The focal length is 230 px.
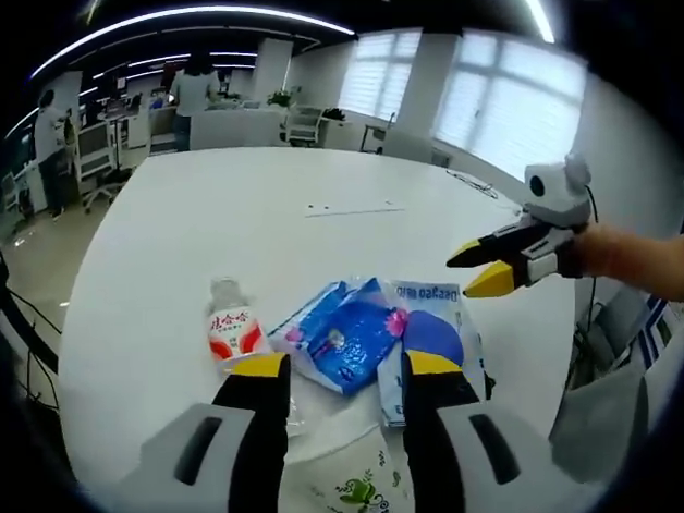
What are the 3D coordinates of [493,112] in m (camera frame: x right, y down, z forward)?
(1.697, -1.610, 1.769)

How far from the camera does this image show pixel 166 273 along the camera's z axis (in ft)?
0.803

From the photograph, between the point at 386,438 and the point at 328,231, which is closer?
the point at 386,438

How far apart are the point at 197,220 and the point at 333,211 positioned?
279mm

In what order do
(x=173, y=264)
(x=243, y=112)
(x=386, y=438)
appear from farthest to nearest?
1. (x=243, y=112)
2. (x=173, y=264)
3. (x=386, y=438)

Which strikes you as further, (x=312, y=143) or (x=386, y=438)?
(x=312, y=143)

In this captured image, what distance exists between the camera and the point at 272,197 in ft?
1.572

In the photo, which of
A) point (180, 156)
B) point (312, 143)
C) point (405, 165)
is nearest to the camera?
point (180, 156)

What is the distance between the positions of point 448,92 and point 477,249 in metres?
3.057

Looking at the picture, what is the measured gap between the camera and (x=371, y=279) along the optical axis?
0.265 meters

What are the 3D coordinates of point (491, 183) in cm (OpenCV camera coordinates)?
(164.0, -79.8, 203.7)

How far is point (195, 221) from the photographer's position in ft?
1.150

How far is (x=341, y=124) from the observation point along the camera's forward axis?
3.008 metres

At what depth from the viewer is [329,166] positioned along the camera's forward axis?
0.773m

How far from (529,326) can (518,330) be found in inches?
1.86

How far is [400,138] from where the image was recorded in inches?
65.11

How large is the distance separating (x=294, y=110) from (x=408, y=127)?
1633 mm

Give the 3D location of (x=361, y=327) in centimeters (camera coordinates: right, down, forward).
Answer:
(2.0, 7.5, 23.5)

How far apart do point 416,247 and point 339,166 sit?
502mm

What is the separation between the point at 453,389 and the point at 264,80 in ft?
19.507

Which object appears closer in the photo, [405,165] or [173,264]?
[173,264]

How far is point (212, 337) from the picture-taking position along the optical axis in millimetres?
155

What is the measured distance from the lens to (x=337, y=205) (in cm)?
51.5
